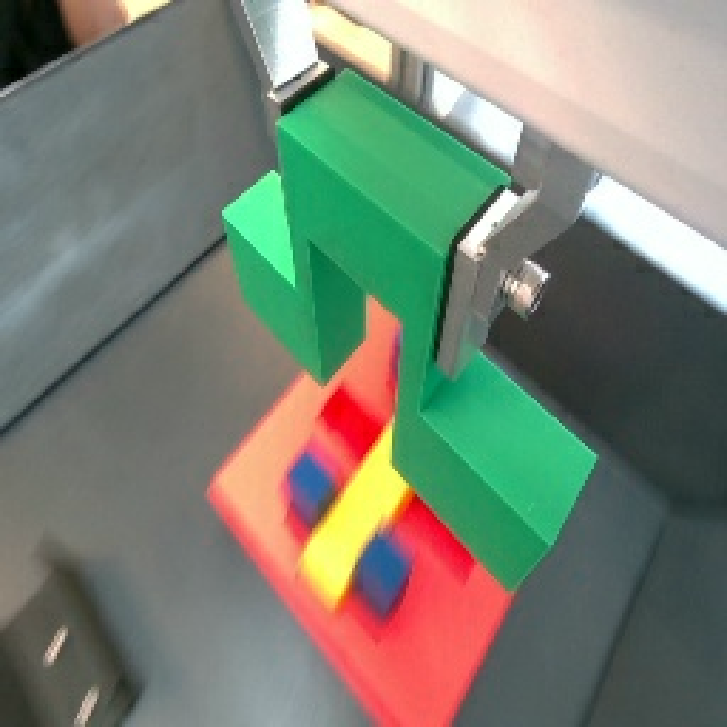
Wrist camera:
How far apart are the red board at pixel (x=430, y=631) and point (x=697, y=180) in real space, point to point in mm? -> 317 mm.
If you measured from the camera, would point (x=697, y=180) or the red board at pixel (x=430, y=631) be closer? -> Point (x=697, y=180).
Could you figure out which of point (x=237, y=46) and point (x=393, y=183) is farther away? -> Point (x=237, y=46).
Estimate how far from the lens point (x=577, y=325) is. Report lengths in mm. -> 399 mm.
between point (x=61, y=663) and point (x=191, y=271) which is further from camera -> Point (x=191, y=271).
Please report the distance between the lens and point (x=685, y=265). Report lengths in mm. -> 328 mm.
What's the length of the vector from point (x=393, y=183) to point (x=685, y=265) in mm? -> 318 mm.
